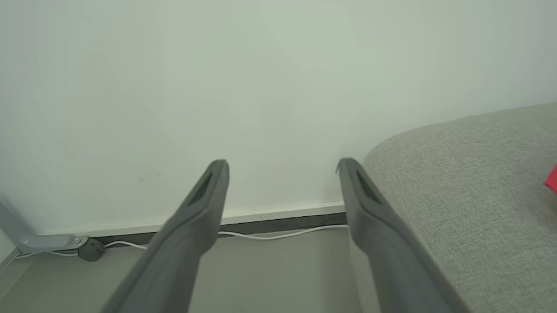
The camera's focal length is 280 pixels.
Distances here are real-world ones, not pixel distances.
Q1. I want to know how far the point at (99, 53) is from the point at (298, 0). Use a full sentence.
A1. The real-world distance between the point at (99, 53) and the point at (298, 0) is approximately 15.1 in.

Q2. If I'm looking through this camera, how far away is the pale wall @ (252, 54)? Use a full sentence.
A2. The pale wall @ (252, 54) appears at a camera distance of 19.9 in.

